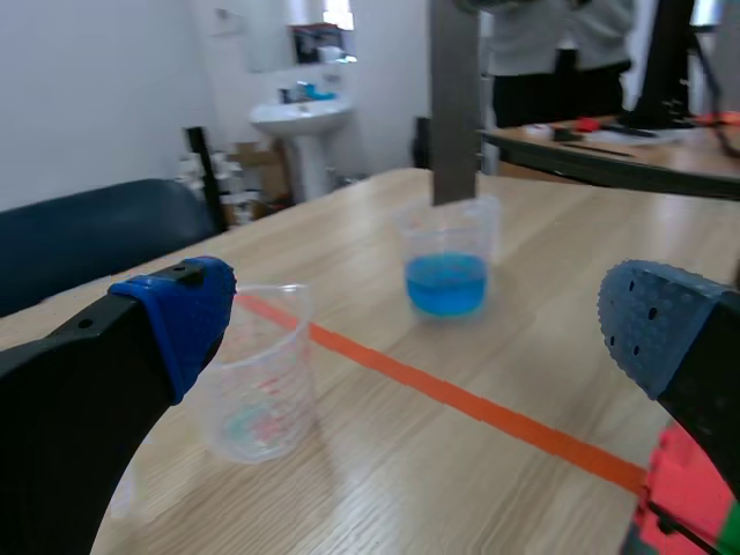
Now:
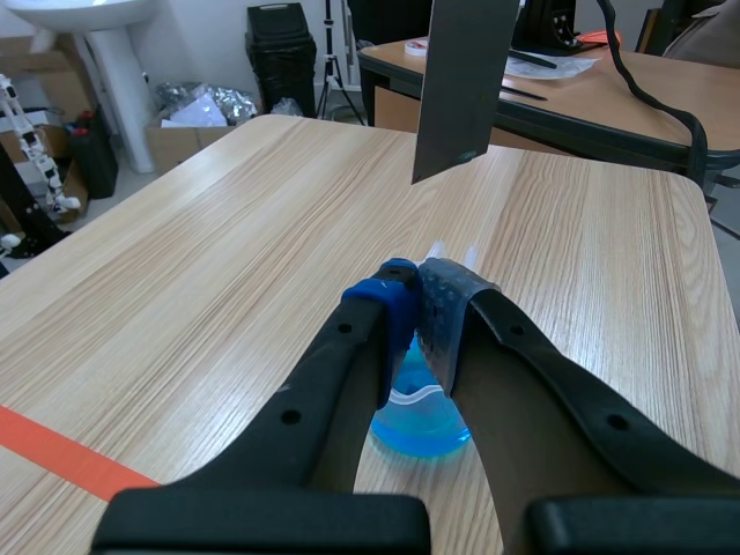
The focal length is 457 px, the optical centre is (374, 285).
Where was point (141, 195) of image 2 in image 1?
[310, 203]
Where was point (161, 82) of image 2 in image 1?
[339, 174]
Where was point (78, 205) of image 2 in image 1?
hidden
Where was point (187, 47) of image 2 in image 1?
[364, 149]
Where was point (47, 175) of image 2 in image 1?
hidden
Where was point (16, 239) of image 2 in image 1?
hidden
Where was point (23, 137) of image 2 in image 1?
[239, 205]
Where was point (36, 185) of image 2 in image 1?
hidden
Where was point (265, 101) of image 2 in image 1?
hidden
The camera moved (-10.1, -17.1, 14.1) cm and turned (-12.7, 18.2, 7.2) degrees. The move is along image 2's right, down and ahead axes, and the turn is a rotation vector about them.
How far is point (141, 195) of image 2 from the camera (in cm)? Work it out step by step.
In image 1: (310, 203)
Lens distortion: small
With the camera's turn undone = (310, 203) rotated by (12.7, -18.2, -7.2) degrees = (119, 96)
Disparity in y = 96 - 195 = -99 px
Pixels from centre = 96 - 285 = -189 px
Depth = (focal length · move down - pixels from centre · move ahead) / disparity = (457 · (-17.1) - (-189) · 14.1) / (-99) = (-7814.7 - (-2664.9)) / (-99) = -5149.8 / (-99) = 52.0 cm
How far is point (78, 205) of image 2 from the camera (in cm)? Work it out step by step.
In image 1: hidden, so can't triangulate
Depth ≈ 179.1 cm
